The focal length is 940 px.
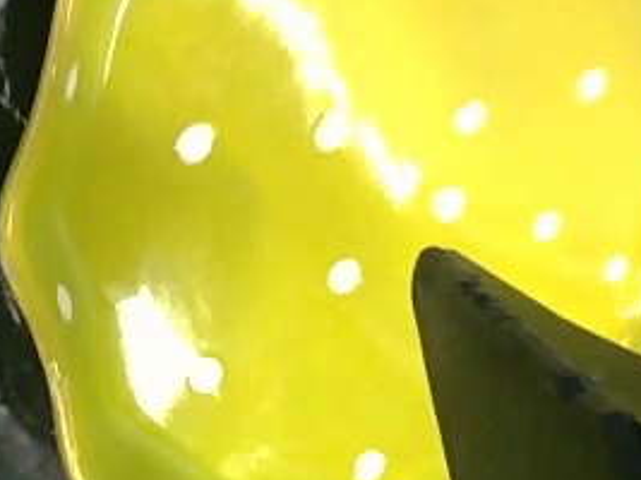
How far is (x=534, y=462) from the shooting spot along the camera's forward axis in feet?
0.351

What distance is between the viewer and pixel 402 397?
8.89 inches

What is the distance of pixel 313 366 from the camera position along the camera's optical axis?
8.31 inches

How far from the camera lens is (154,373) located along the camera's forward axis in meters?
0.190

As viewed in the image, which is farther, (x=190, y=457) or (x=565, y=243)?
(x=565, y=243)

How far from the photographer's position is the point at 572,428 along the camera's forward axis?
3.79 inches

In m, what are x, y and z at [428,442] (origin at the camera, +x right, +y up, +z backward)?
(0.025, -0.048, -0.232)

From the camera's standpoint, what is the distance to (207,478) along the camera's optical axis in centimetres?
19.9

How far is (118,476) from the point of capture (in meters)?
0.179

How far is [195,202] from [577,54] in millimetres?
105

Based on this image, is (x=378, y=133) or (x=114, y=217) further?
(x=378, y=133)

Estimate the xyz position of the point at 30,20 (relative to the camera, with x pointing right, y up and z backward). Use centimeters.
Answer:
(-5.6, 4.2, -17.2)

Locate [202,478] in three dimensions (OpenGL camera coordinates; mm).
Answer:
(-25, -49, -198)

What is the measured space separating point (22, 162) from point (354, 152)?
3.04 inches

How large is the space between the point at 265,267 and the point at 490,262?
0.201 ft

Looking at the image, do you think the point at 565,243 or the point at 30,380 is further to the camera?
the point at 565,243

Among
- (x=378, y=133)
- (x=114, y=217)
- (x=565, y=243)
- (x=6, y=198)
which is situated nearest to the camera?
(x=6, y=198)

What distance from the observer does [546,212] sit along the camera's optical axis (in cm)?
23.8

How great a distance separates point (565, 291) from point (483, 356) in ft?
0.422

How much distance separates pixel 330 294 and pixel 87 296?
57 millimetres

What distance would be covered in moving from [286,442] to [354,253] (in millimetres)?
44

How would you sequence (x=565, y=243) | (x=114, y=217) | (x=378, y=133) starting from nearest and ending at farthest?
1. (x=114, y=217)
2. (x=378, y=133)
3. (x=565, y=243)

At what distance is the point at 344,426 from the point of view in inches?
8.60
